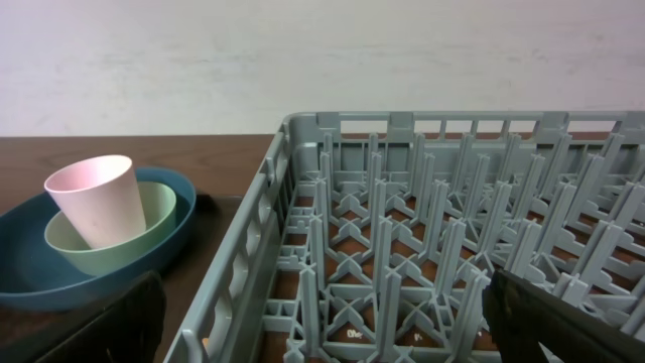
How much left-right adjustment before the fingers are lined up with the grey rack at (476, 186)?
right: 6.6 inches

If the end effector travels 23 inches straight along where it's pointed, does it stop short of the grey rack?
no

The cup at (93, 190) sits on which side of the fingers, left or right?
left

In this picture, how far from the camera is the cup at (93, 190)?
11.5 inches

